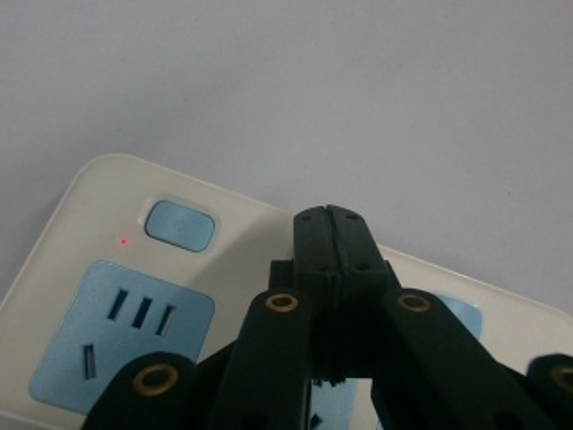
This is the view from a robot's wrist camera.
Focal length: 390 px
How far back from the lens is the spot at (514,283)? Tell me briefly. I'd say 15.8 centimeters.
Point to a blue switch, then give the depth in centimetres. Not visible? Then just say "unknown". (179,224), 11.0 centimeters
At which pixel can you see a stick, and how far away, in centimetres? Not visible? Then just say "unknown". unknown
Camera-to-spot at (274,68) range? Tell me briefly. The spot at (274,68) sits about 16.9 centimeters away.
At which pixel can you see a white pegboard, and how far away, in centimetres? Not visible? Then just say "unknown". unknown
